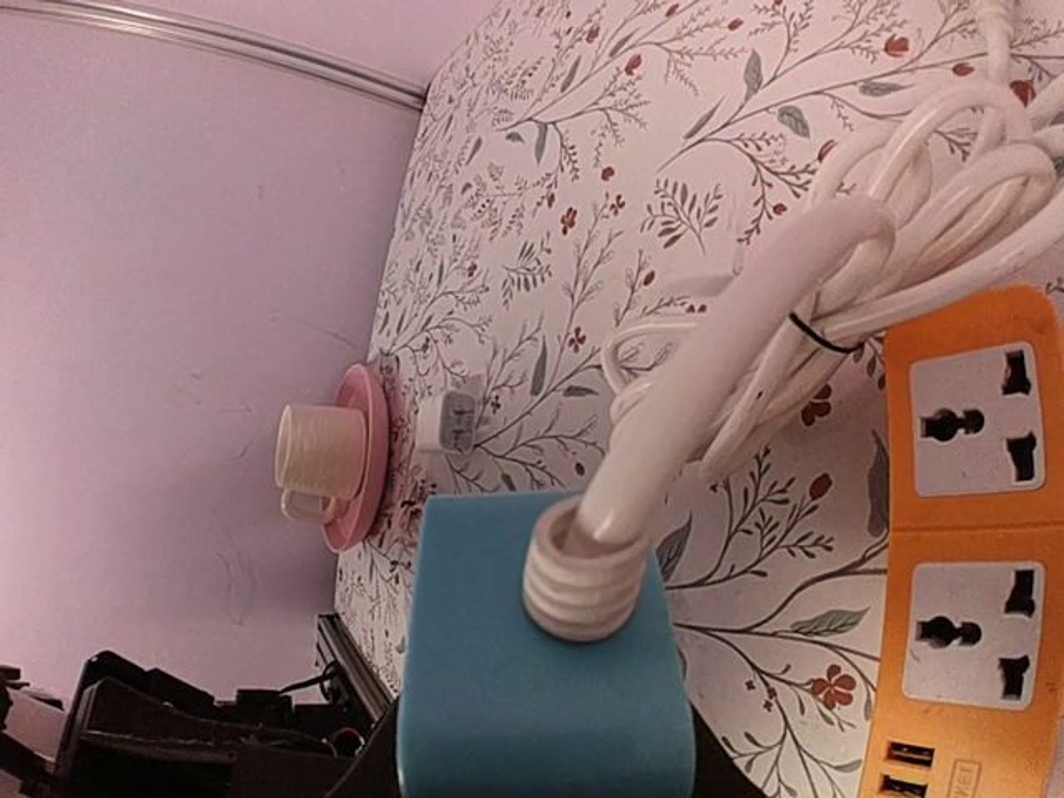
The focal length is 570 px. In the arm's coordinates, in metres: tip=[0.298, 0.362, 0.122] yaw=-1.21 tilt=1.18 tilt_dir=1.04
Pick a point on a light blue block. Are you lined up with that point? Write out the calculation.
Light blue block: at (511, 710)
Spot straight below the gripper: (841, 626)
Offset right in the image ≈ 0.023 m, ignoring height (the point only appears left of the landing spot because of the viewpoint)
Offset up in the image ≈ 0.002 m
Image right, in the arm's axes = (cos(yaw), sin(yaw)) = (cos(-1.21), sin(-1.21)) = (0.353, -0.936)
Image up, in the arm's axes = (-sin(yaw), cos(yaw)) = (0.936, 0.353)
Move = offset right × image right + offset up × image up = 0.023 × (0.353, -0.936) + 0.002 × (0.936, 0.353) = (0.010, -0.021) m
New position = tip + move = (0.298, 0.362) + (0.010, -0.021) = (0.308, 0.341) m
Distance to move = √(0.010² + (-0.021)²) = 0.023 m
Lined up (within 0.02 m)? 0.023 ≥ 0.02, so no
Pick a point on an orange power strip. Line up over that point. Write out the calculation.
Orange power strip: at (966, 722)
Spot straight below the gripper: (841, 626)
Offset right in the image ≈ 0.049 m
Offset up in the image ≈ -0.024 m
Image right, in the arm's axes = (cos(yaw), sin(yaw)) = (cos(-1.21), sin(-1.21)) = (0.353, -0.936)
Image up, in the arm's axes = (-sin(yaw), cos(yaw)) = (0.936, 0.353)
Move = offset right × image right + offset up × image up = 0.049 × (0.353, -0.936) + (-0.024) × (0.936, 0.353) = (-0.005, -0.054) m
New position = tip + move = (0.298, 0.362) + (-0.005, -0.054) = (0.293, 0.308) m
Distance to move = √((-0.005)² + (-0.054)²) = 0.054 m
Already lined up (within 0.02 m)? 0.054 ≥ 0.02, so no
